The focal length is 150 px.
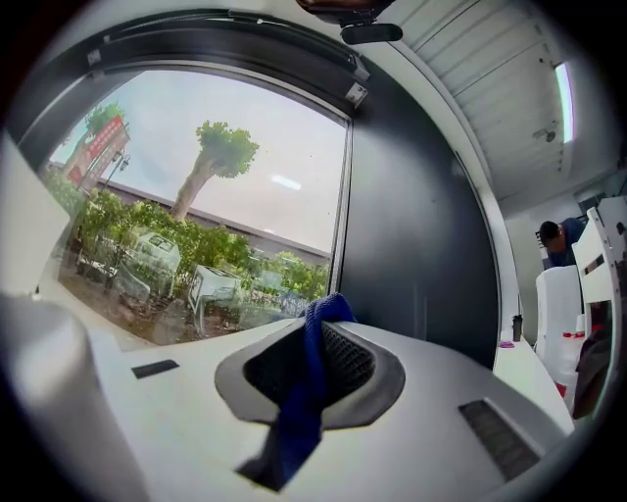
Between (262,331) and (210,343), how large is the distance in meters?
0.030

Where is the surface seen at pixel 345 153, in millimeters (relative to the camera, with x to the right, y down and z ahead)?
(55, -159, 225)

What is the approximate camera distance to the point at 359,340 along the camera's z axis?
6.8cm

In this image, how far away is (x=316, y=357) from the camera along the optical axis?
3.50 inches

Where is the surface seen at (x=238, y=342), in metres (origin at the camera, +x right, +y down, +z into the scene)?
(-0.037, 0.048, 0.062)

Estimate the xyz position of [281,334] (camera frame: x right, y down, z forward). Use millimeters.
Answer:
(-18, 52, 79)

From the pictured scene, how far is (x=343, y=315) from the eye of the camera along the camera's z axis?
99 millimetres

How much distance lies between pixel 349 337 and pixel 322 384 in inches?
1.99

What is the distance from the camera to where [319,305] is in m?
0.102

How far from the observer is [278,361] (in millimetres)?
70

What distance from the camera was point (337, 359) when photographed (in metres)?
0.078

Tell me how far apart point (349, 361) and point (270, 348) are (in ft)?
0.143

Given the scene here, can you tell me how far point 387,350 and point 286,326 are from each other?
0.062 m

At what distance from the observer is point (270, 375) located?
0.208 feet

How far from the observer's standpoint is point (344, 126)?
0.776 feet

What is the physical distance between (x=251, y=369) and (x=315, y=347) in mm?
52

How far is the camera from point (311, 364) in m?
0.087
